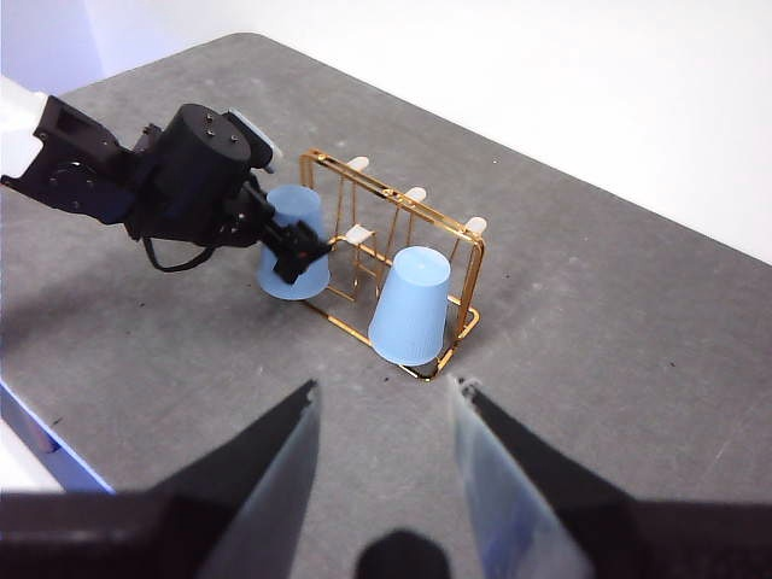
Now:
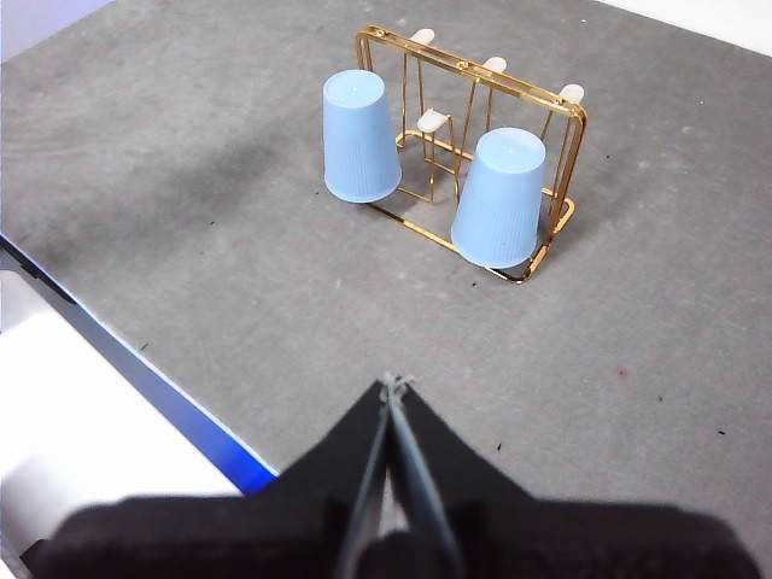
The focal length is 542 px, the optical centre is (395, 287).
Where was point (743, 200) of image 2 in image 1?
[616, 323]
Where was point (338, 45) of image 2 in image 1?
[283, 157]
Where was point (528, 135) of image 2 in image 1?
[438, 255]
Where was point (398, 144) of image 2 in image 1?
[330, 247]
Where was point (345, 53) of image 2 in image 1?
[288, 164]
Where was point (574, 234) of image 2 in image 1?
[477, 340]
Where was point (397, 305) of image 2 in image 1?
hidden
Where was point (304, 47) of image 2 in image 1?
hidden
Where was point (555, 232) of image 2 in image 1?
[460, 337]
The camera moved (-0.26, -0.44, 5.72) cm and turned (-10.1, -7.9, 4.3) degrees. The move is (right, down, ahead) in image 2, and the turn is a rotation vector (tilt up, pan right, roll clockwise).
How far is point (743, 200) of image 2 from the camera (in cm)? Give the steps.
Same point in image 1: (616, 323)
Lens distortion: small
Corrected for the turn = (616, 323) rotated by (10.1, 7.9, -4.3) degrees = (710, 205)
Shift in x = 710 - 743 = -33 px
Pixels from centre = 710 - 395 = 315 px
Depth = (focal length * move right - pixels from centre * move ahead) / shift = (542 * (-0.26) - 315 * 5.72) / (-33) = (-140.92 - 1801.8) / (-33) = -1942.72 / (-33) = 58.9 cm
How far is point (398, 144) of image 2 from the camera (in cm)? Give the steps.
Same point in image 1: (330, 247)
Lens distortion: small
Corrected for the turn = (330, 247) rotated by (10.1, 7.9, -4.3) degrees = (398, 152)
Shift in y = 152 - 144 = 8 px, too small to triangulate
Estimated depth ~ 65.8 cm
